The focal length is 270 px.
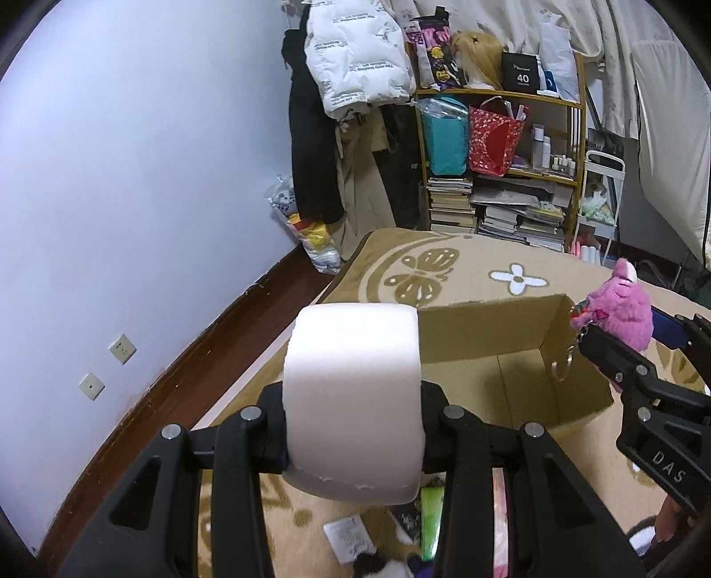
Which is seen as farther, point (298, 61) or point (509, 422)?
point (298, 61)

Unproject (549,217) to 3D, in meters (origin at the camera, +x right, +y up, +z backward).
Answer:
(0.852, 0.315, -0.925)

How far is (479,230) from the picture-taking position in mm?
1126

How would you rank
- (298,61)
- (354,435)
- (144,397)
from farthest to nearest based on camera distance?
(144,397) → (298,61) → (354,435)

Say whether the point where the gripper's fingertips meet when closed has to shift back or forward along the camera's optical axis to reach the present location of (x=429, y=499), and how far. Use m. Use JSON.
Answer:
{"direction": "forward", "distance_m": 0.057}

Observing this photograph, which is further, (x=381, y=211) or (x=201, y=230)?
(x=381, y=211)

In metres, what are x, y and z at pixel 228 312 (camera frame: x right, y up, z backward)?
(-0.537, -0.095, -1.106)

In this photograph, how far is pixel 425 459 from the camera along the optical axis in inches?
2.61

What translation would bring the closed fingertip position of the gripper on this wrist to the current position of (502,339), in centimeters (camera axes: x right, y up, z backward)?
(18.8, -2.6, -17.1)

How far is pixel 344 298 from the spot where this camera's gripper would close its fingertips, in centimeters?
38.5

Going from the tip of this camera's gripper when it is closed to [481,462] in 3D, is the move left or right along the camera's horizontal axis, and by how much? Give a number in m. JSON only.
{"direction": "right", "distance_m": 0.034}

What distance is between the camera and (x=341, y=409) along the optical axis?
0.074 metres

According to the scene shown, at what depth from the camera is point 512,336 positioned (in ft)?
0.977

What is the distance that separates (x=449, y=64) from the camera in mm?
739

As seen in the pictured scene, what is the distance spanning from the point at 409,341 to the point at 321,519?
270 mm

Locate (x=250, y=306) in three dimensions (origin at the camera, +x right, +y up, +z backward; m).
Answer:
(-0.464, -0.071, -1.196)

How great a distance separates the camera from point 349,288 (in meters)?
0.536

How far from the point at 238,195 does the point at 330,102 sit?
1.817 ft

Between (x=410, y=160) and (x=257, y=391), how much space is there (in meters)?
1.136

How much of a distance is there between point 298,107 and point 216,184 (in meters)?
0.438

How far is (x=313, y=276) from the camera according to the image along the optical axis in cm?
138.8

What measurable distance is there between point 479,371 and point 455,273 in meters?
0.219

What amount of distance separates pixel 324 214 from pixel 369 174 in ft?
0.838

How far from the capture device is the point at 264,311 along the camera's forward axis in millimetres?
1244

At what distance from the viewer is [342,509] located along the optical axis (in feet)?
0.745

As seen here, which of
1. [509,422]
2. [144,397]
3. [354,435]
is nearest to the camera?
[354,435]

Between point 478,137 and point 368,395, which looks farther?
point 478,137
